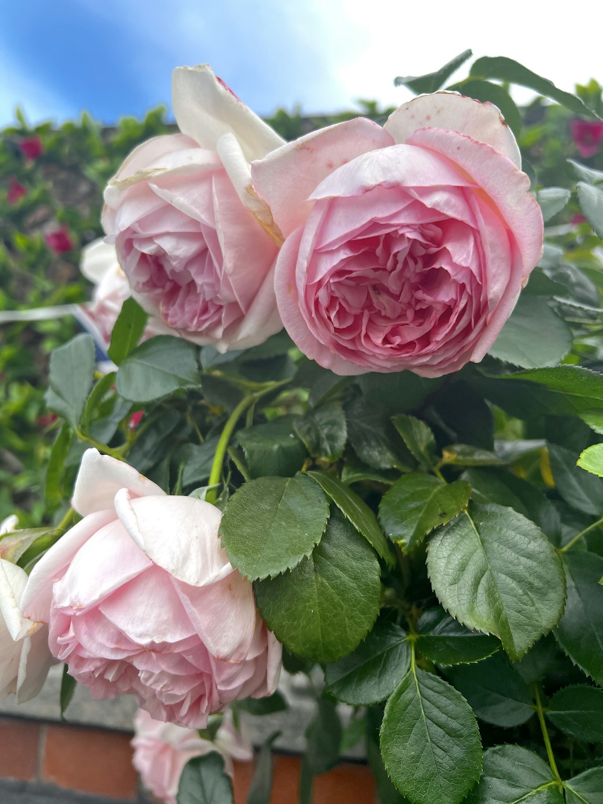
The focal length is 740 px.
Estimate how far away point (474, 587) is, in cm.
27.0
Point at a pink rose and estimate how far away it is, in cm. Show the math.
Pixel: (401, 237)
Edge pixels: (307, 355), (500, 116)
Size in pixels = √((500 − 307)² + (355 − 116)²) = 307 px
Real size ≈ 11.0 cm
Distance from the camera = focal length × real size / size in pixels = 740 × 11.0 / 307 = 26.5 cm
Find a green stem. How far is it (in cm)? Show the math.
Pixel: (546, 736)
Edge pixels: (534, 684), (559, 789)
Size in pixels = √((559 − 534)² + (789 − 684)²) = 108 px
Real size ≈ 4.4 cm
Distance from the camera = focal length × real size / size in pixels = 740 × 4.4 / 108 = 30.1 cm
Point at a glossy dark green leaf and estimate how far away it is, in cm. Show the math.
Pixel: (325, 596)
Edge pixels: (291, 651), (362, 537)
Size in pixels = √((362 − 291)² + (651 − 537)²) = 134 px
Real size ≈ 4.8 cm
Distance from the camera = focal length × real size / size in pixels = 740 × 4.8 / 134 = 26.5 cm
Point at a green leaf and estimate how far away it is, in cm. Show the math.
Pixel: (498, 576)
Edge pixels: (453, 521), (546, 632)
Size in pixels = √((546 − 453)² + (632 − 521)²) = 145 px
Real size ≈ 5.3 cm
Distance from the camera = focal length × real size / size in pixels = 740 × 5.3 / 145 = 27.0 cm
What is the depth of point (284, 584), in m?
0.27
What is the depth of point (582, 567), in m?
0.30
